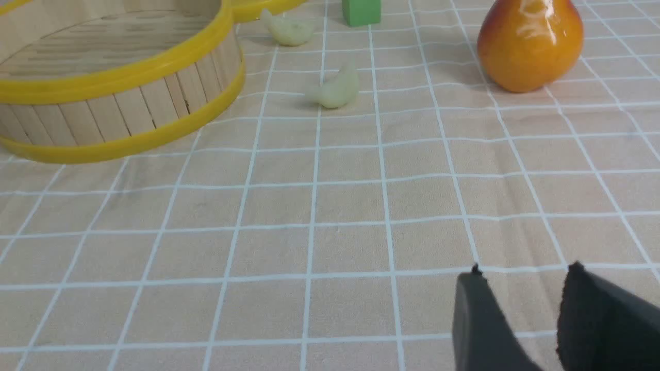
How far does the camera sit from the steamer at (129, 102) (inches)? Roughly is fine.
roughly 14 in
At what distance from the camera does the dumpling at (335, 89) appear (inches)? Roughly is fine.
roughly 16 in
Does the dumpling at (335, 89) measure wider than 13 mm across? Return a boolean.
true
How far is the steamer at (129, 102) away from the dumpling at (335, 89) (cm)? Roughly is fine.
roughly 17 cm
